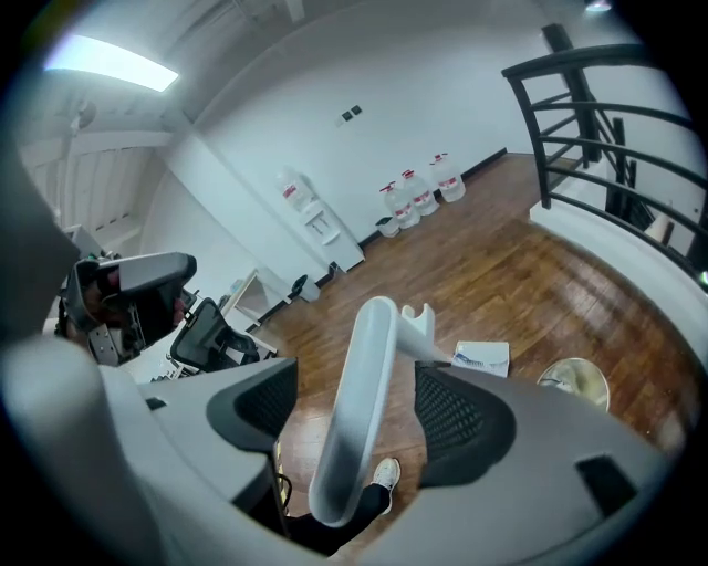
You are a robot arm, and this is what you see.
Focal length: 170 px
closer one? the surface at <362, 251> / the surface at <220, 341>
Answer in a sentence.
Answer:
I'd say the surface at <220, 341>.
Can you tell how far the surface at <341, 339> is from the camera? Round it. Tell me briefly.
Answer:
1.3 metres.
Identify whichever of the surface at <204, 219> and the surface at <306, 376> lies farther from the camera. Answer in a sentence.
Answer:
The surface at <204, 219> lies farther out.
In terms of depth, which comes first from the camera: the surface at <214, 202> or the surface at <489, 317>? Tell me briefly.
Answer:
Closer: the surface at <489, 317>
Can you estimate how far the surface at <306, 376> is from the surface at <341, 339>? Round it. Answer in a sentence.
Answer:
I get 0.4 metres.
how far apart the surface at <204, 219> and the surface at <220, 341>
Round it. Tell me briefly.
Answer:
Estimated: 1.7 metres.
